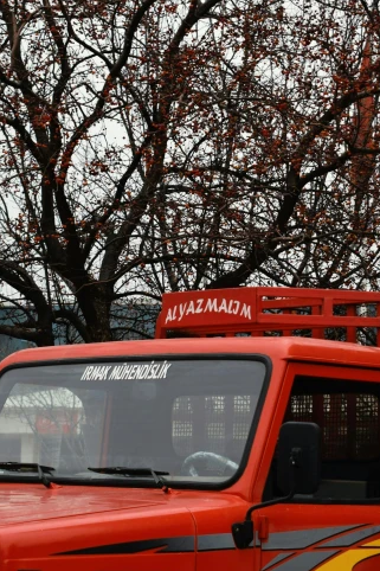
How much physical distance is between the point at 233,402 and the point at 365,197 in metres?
7.34

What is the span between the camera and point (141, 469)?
529 cm

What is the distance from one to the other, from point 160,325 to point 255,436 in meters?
2.00

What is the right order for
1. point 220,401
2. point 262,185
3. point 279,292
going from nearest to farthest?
1. point 220,401
2. point 279,292
3. point 262,185

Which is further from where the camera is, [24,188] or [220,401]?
[24,188]

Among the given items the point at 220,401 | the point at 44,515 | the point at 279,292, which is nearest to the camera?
the point at 44,515

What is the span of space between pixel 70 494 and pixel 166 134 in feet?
22.0

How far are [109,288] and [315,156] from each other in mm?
2374

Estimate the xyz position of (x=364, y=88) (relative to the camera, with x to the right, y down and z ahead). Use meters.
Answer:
(1.58, -1.79, 11.48)

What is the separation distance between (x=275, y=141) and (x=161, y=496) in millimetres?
6858

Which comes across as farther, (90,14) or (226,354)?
(90,14)

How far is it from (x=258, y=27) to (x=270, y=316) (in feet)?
19.8

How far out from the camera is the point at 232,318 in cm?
663

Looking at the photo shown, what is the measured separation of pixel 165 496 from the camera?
5089mm

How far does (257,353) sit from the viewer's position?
214 inches

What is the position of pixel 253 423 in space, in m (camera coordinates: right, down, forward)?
(0.27, 0.57, 5.21)

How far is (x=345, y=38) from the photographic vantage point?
12489 millimetres

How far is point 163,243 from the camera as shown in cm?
1156

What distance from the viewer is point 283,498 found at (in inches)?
195

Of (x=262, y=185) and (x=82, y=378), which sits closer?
(x=82, y=378)

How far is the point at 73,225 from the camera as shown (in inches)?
457

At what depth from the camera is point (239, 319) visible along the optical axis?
6.61m

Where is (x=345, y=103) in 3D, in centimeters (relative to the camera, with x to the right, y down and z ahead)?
(141, -165, 1148)
